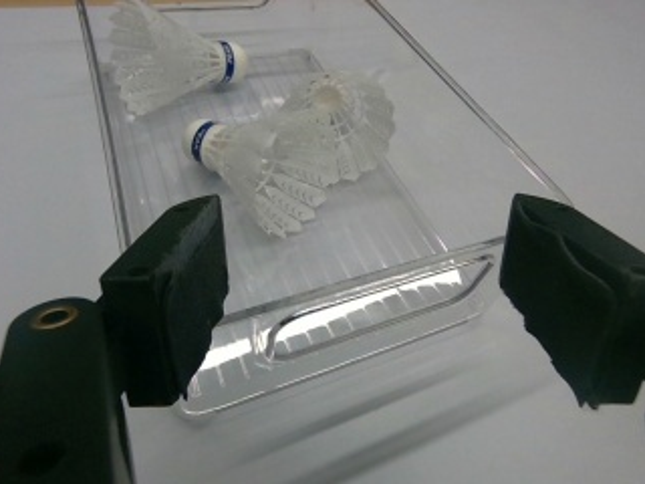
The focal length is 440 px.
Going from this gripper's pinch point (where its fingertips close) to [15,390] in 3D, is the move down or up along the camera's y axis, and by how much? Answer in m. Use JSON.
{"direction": "down", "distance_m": 0.017}

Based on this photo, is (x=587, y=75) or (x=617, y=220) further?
(x=587, y=75)

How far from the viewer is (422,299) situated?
22.1 centimetres

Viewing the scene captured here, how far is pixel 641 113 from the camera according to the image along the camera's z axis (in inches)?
14.88

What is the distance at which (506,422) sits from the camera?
18.8 centimetres

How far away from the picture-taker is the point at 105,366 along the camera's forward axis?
6.2cm

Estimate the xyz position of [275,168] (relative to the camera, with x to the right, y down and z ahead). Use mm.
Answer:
(-26, -41, 246)

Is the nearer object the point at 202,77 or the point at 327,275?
the point at 327,275

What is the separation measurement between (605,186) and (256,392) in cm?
27.8

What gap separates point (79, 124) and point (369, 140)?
174 millimetres

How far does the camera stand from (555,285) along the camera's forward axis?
83 millimetres

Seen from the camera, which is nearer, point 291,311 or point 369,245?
point 291,311

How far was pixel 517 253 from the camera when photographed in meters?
0.09

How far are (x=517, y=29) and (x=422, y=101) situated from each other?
207mm

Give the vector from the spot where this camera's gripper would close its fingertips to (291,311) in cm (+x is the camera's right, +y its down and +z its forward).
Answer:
(-2.2, 1.8, 1.5)

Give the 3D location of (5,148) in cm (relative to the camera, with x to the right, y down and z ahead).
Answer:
(-17.5, -5.2, 24.5)

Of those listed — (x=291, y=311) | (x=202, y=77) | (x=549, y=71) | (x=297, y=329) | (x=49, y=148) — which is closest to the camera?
(x=291, y=311)

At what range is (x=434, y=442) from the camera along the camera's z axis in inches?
7.04

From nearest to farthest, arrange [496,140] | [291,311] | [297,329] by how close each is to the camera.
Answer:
[291,311]
[297,329]
[496,140]

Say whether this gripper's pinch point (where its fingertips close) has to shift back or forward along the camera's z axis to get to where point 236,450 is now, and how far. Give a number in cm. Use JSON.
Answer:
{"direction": "forward", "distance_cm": 5.6}

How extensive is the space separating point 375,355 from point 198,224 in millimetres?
131

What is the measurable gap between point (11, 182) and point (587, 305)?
0.26 metres

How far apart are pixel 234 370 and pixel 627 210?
277mm

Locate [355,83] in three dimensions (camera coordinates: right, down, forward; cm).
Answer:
(1.8, -8.3, 22.9)

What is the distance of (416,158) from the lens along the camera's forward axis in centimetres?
29.1

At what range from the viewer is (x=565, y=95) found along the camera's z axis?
378 millimetres

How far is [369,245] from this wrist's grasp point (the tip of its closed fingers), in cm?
12.8
